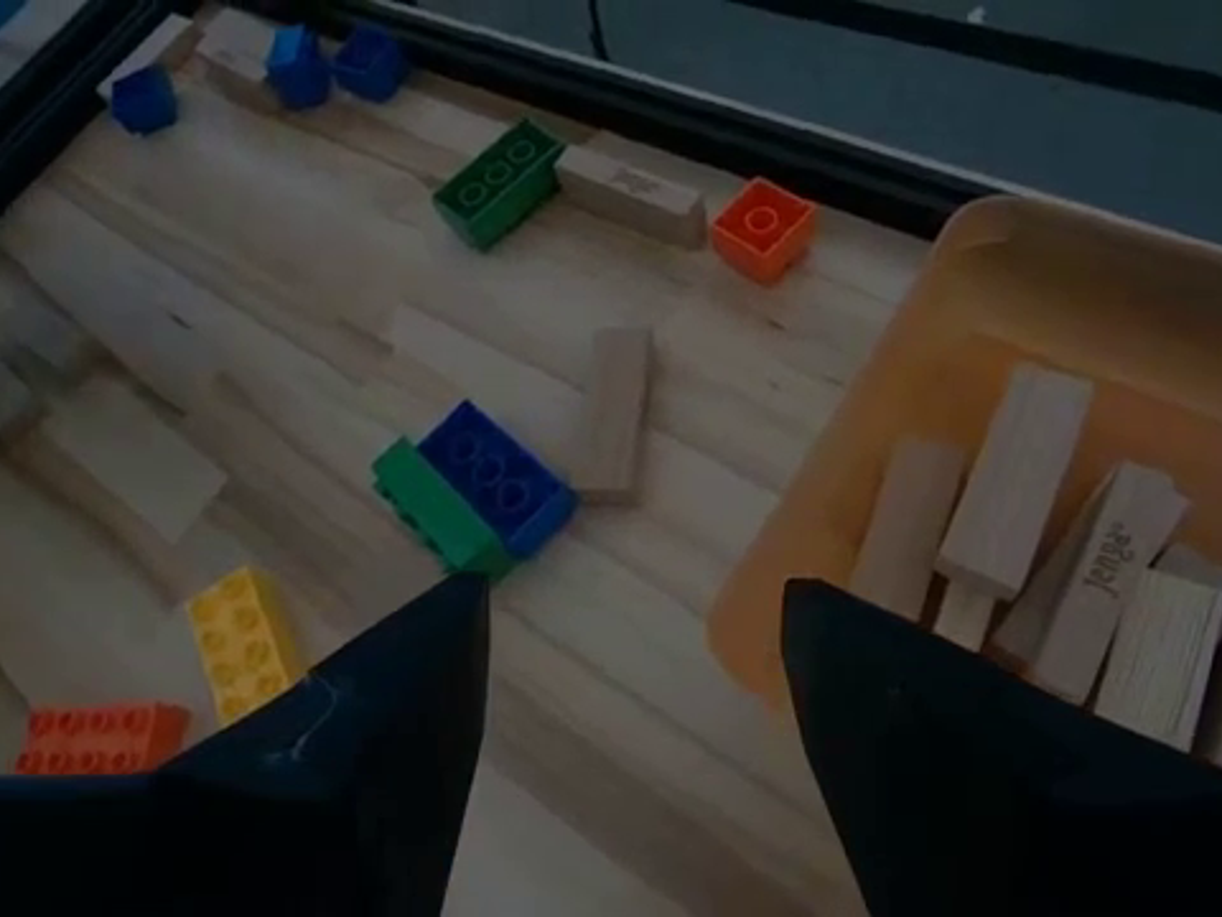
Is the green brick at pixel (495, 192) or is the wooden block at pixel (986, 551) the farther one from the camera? The more distant is the green brick.
